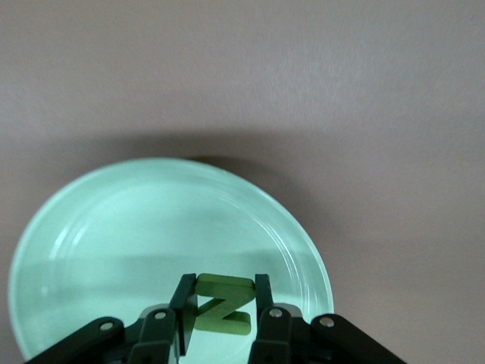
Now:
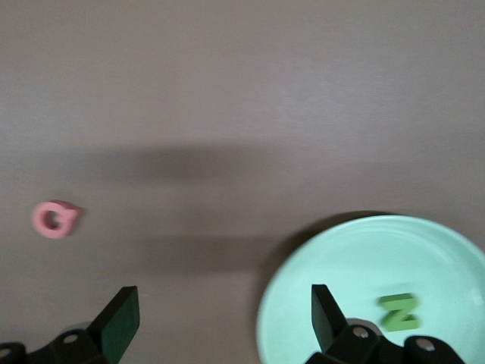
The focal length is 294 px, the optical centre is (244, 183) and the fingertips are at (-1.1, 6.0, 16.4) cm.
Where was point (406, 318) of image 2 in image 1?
[230, 317]
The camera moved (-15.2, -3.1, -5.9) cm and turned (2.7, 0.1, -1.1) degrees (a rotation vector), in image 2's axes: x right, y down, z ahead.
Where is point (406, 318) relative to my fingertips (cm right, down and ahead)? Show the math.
Same point in image 1: (230, 317)
Lens distortion: small
Corrected for the turn = (230, 317) rotated by (-2.7, -0.1, 1.1) degrees = (226, 334)
Disparity in x = 226 − 406 = -180 px
Pixels from centre = 226 − 244 = -18 px
Depth = (focal length × move right − pixels from centre × move ahead) / disparity = (294 × (-15.2) − (-18) × (-5.9)) / (-180) = (-4468.8 − 106.2) / (-180) = -4575 / (-180) = 25.4 cm
Right of the camera ≈ 14.2 cm
Down from the camera ≈ 11.9 cm
Offset = (right, down, depth) − fingertips = (14.2, 11.9, 25.4) − (-1.1, 6.0, 16.4) = (15.3, 5.9, 9.0) cm
Between the fingers? no
